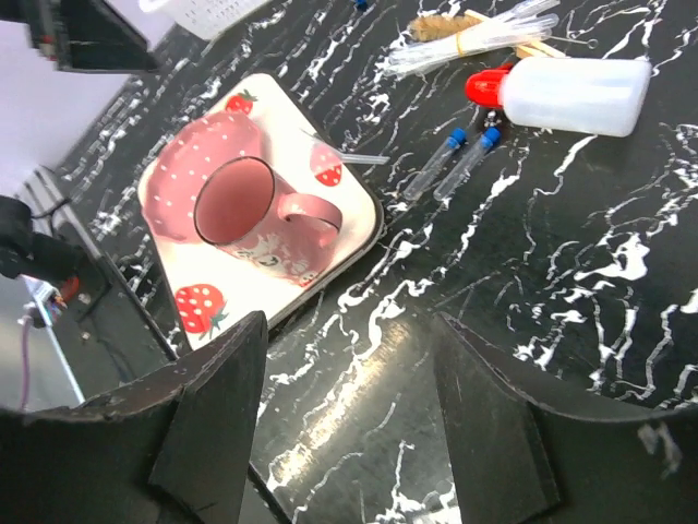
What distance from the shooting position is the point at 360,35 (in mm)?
560

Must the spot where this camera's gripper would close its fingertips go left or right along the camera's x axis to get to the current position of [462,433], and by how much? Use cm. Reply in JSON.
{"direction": "right", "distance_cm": 2.9}

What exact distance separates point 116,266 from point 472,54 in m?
0.538

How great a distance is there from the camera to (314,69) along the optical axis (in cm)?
57.4

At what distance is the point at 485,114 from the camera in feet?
1.432

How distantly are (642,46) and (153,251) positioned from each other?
60.2 centimetres

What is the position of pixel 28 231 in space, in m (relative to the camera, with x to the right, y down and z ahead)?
(-0.421, -0.045, 0.547)

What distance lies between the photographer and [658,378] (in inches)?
11.78

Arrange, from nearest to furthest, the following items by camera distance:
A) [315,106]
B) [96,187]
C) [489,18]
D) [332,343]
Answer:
[332,343] < [489,18] < [315,106] < [96,187]

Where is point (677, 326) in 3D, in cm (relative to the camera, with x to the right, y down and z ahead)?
(23.5, 4.4, 30.5)

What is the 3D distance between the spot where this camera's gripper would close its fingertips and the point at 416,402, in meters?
0.242

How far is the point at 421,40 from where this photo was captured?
50.2 cm

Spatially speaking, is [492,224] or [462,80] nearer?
[492,224]

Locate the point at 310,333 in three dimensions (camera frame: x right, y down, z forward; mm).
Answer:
(-43, 67, 431)

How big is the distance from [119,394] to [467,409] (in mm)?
76

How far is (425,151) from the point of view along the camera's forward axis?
0.452 m

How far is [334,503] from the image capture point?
36.2 centimetres

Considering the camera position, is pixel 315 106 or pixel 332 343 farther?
pixel 315 106

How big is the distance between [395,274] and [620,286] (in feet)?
0.616

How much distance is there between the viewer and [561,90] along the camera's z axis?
1.172ft

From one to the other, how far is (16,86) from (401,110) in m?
0.681

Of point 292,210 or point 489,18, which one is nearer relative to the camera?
point 292,210

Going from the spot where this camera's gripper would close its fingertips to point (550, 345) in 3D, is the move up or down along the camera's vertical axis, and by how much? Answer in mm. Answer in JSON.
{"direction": "down", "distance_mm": 43}

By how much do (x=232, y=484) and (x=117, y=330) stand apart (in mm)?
525

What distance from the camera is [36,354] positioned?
60.5 centimetres

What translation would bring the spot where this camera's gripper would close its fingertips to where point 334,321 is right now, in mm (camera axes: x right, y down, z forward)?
(-17, 35, 275)

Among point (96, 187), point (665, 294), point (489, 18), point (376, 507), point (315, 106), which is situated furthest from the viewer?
point (96, 187)
